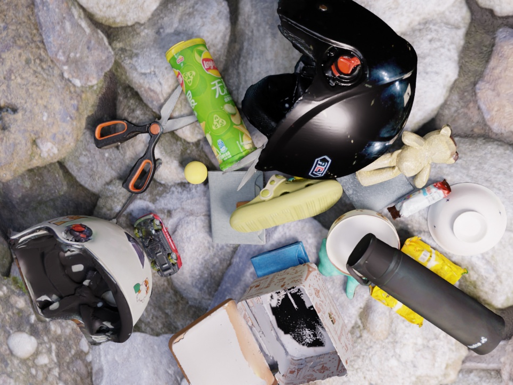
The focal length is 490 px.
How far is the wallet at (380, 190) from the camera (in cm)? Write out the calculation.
Opposite edges: (342, 187), (415, 188)
Real size parallel to the image plane: about 11.8 cm
Apparent size = sqrt((415 - 342)^2 + (188 - 187)^2) = 73 px
Distance from the camera = focal length * real size / apparent size = 490 * 11.8 / 73 = 79.2 cm
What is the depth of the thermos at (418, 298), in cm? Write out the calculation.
Opposite edges: (353, 250), (502, 340)
Real size parallel to the image plane: about 26.3 cm
Apparent size = sqrt((502 - 353)^2 + (340 - 250)^2) = 174 px
Distance from the camera = focal length * real size / apparent size = 490 * 26.3 / 174 = 74.1 cm
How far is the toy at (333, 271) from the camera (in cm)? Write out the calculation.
Opposite edges: (319, 250), (353, 297)
Real size parallel to the image plane: about 9.7 cm
Apparent size = sqrt((353 - 319)^2 + (297 - 250)^2) = 58 px
Distance from the camera = focal length * real size / apparent size = 490 * 9.7 / 58 = 81.9 cm
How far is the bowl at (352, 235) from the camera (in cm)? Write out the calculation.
Opposite edges: (327, 256), (391, 223)
Real size parallel to the image plane: about 11.5 cm
Apparent size = sqrt((391 - 327)^2 + (256 - 223)^2) = 72 px
Distance from the camera = focal length * real size / apparent size = 490 * 11.5 / 72 = 78.3 cm
